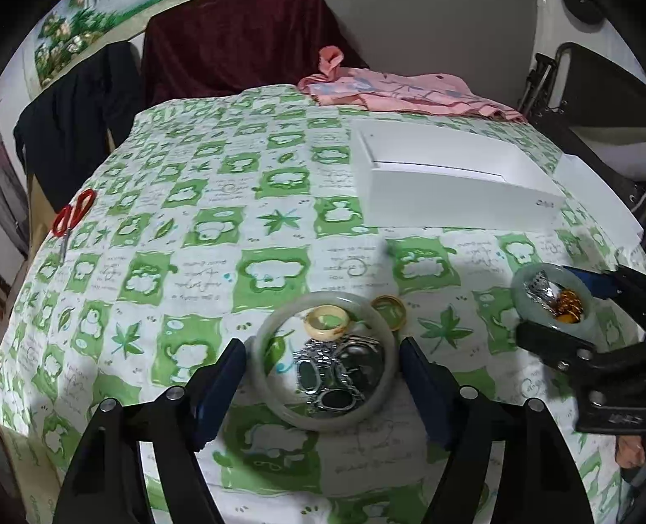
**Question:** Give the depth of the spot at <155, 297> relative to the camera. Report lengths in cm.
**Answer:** About 13.8 centimetres from the camera.

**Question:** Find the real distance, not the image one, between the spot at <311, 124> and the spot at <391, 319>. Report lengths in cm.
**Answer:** I get 27.4 centimetres.

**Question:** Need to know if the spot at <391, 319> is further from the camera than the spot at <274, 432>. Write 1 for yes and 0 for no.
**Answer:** 1

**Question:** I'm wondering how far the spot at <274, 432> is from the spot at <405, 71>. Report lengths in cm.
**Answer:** Straight line: 89.6 centimetres.

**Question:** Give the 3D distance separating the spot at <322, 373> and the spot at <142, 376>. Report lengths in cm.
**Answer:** About 10.2 centimetres apart.

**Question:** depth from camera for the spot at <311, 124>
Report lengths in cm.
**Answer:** About 29.8 centimetres.

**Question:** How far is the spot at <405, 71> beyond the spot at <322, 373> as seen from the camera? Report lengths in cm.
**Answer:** Approximately 49.8 centimetres.

